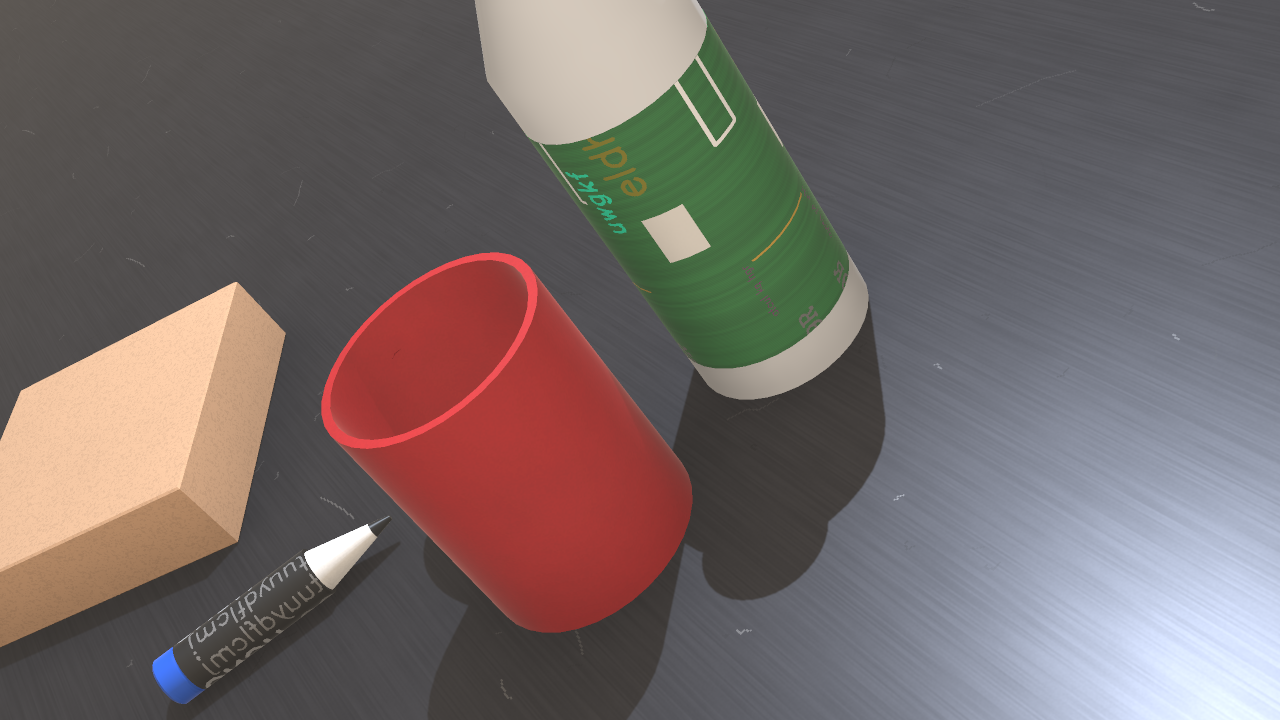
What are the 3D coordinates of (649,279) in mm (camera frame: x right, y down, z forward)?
(3, -24, 456)

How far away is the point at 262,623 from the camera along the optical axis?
515 mm

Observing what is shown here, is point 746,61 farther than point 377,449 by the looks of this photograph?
Yes

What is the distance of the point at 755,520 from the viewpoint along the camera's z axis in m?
0.447

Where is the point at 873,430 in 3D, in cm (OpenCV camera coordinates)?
(6.8, 2.0, 44.7)

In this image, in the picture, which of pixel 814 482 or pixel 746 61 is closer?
pixel 814 482

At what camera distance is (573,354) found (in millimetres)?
425

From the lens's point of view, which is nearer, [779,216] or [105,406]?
[779,216]

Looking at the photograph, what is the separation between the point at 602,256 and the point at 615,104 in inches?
6.93

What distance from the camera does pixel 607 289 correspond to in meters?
0.567

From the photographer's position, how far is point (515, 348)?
40.6 centimetres

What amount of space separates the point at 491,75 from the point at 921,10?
22.7 centimetres

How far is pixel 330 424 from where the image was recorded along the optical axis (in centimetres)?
42.7

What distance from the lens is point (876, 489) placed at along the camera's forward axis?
431 mm

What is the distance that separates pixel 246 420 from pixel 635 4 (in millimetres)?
287

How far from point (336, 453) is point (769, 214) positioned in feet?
0.724

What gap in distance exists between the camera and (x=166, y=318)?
659mm
